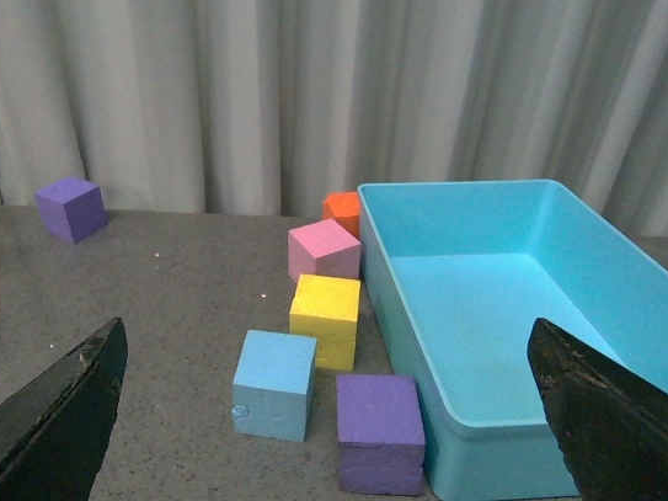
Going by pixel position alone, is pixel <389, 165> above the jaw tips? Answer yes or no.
Yes.
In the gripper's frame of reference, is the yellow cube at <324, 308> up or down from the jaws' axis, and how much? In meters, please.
Down by 0.220 m.
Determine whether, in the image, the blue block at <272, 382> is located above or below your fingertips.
Below.
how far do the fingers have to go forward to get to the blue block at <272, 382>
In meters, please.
0.187 m.
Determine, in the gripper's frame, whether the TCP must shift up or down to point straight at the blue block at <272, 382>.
Down.
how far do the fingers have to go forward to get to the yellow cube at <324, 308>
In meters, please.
0.268 m.
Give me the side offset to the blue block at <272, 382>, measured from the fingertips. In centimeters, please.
Left by 1.2 cm.
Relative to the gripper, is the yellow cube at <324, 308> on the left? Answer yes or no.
No.
